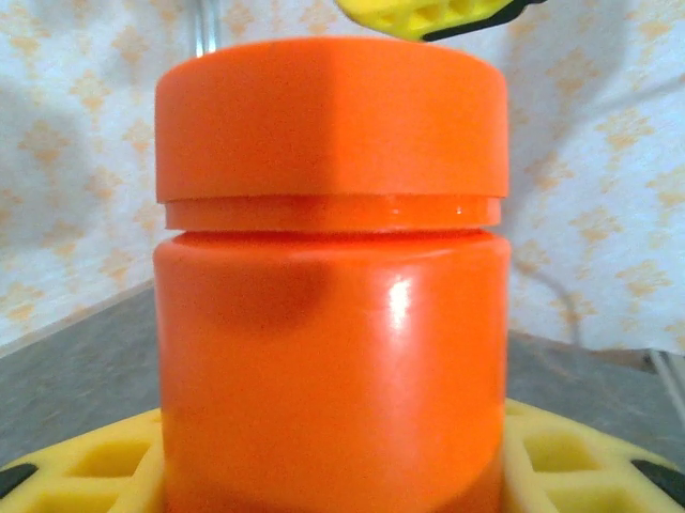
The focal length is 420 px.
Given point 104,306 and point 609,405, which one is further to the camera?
point 104,306

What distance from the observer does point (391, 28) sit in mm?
148

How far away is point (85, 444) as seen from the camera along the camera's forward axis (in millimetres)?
67

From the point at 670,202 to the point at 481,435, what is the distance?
60.5 centimetres

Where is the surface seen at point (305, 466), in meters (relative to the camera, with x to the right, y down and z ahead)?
(-0.004, 0.026, 0.053)

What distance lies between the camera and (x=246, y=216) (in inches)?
2.14

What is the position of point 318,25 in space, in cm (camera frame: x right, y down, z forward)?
(-2.8, -34.7, 62.4)

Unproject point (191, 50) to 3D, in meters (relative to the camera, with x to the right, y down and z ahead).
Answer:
(-0.242, -0.343, 0.692)

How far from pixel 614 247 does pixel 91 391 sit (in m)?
0.650

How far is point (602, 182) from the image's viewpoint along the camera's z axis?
53.7 cm

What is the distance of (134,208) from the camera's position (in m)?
0.654

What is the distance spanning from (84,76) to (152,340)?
35.3 centimetres

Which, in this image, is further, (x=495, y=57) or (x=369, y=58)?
(x=495, y=57)

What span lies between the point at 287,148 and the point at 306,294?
0.69 inches

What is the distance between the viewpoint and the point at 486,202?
61 millimetres

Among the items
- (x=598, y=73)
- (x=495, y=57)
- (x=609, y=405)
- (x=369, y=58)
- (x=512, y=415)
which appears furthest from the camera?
(x=495, y=57)

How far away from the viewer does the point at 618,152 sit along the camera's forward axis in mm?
520

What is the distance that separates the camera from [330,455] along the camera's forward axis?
0.052 m

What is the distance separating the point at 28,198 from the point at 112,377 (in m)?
0.249

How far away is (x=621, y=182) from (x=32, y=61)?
72.7cm

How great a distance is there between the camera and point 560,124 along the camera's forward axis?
53.7 centimetres

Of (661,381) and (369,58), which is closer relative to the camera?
(369,58)

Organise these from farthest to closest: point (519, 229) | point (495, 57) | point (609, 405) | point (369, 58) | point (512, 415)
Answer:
point (519, 229) > point (495, 57) > point (609, 405) > point (512, 415) > point (369, 58)
